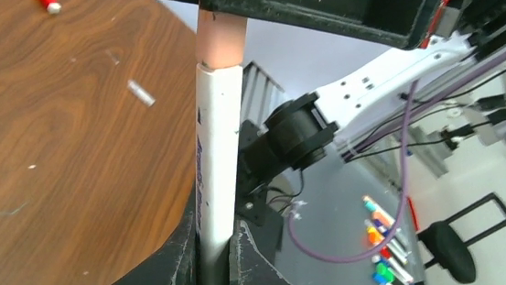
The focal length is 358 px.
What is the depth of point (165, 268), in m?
0.09
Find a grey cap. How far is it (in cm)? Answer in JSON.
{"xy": [141, 93], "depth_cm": 48.0}
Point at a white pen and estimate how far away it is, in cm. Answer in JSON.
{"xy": [214, 154], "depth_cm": 10.7}
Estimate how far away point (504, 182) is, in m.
2.34
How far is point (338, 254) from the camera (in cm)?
61.3
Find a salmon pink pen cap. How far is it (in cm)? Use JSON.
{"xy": [222, 35], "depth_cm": 8.6}
